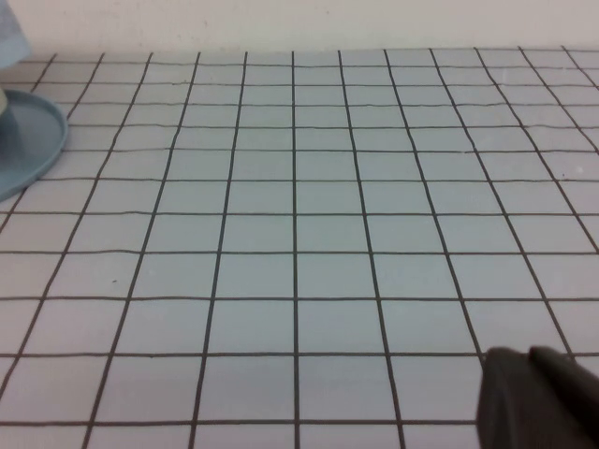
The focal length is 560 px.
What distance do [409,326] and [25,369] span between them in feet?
0.663

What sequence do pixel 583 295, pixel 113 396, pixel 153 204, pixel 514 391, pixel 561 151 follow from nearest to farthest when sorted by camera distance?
pixel 514 391 → pixel 113 396 → pixel 583 295 → pixel 153 204 → pixel 561 151

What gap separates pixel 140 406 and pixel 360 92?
1.136ft

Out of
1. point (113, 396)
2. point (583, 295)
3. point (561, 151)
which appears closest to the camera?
point (113, 396)

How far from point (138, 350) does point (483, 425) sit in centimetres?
22.1

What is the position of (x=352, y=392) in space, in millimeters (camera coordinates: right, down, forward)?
(30, 80, 283)

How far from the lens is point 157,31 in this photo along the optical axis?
1.807 feet

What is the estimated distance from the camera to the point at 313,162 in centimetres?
43.1

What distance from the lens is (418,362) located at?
29.8cm

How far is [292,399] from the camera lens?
27.9 cm

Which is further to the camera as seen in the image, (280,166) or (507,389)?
(280,166)

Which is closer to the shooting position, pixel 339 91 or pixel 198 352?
pixel 198 352

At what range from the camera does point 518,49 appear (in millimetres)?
589

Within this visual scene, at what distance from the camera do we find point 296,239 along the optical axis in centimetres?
36.5

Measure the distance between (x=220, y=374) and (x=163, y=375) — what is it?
0.029 m

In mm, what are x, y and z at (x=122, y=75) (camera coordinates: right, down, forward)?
(-157, -145, 525)

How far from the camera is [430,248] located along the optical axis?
14.24 inches

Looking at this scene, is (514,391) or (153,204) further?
(153,204)

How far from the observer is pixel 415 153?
442mm

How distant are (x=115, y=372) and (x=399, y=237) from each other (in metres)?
0.191

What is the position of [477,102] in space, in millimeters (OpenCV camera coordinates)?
(164, -115, 504)

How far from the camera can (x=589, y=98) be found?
0.513 m

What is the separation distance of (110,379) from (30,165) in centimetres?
19.9
